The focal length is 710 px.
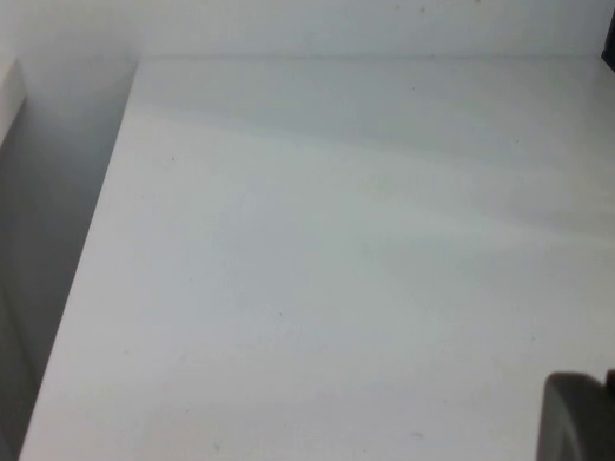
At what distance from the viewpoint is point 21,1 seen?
52.5cm

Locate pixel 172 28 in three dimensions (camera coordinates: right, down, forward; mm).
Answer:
(-103, -154, 551)

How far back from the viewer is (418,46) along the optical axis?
587 millimetres

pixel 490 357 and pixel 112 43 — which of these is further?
pixel 112 43

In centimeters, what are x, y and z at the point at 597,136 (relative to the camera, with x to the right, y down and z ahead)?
(20.4, -6.6, 50.2)

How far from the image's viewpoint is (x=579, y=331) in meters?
0.346

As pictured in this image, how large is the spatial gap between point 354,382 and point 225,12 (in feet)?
1.122

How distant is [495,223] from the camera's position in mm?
415

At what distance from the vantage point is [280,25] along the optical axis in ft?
1.840

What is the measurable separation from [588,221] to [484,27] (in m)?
0.230

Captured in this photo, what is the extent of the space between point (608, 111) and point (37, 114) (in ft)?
1.453

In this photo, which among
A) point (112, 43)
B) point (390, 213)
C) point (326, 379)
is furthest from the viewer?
point (112, 43)

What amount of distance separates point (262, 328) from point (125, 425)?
0.255 ft

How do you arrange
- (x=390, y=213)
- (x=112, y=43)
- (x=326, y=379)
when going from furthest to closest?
1. (x=112, y=43)
2. (x=390, y=213)
3. (x=326, y=379)

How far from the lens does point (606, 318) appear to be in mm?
354

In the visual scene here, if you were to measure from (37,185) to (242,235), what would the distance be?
0.298 meters

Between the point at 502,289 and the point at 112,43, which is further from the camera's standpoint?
the point at 112,43

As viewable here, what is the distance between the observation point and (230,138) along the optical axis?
1.572ft

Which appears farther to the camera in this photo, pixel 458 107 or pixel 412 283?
pixel 458 107

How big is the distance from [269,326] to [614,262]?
0.195 meters

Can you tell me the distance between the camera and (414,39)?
583mm

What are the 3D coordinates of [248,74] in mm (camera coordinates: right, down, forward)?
(-46, -121, 556)

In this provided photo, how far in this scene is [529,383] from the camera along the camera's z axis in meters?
0.319
